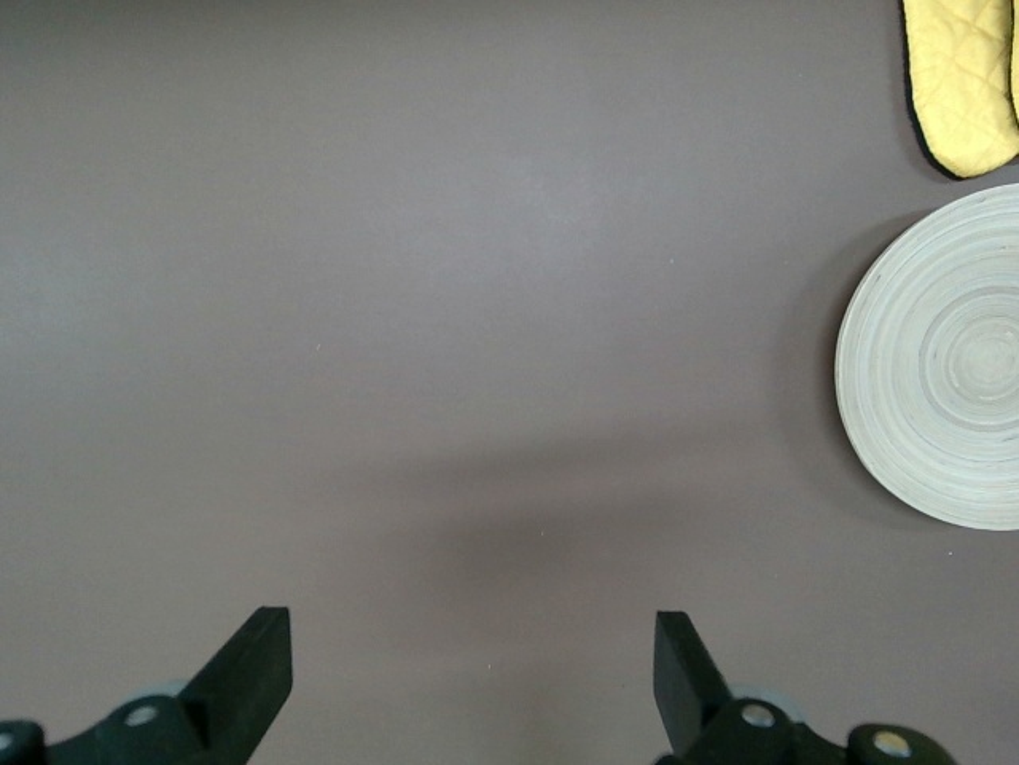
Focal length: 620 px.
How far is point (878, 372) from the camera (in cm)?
54.6
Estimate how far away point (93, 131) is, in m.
0.559
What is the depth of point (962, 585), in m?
0.579
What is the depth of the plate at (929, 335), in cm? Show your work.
Physical size ≈ 26.2 cm
Edge pixels: (927, 217), (927, 512)
Size in the image = 512 − 217 = 295 px
Depth = focal length × physical size ÷ size in the image = 620 × 26.2 ÷ 295 = 55.1 cm
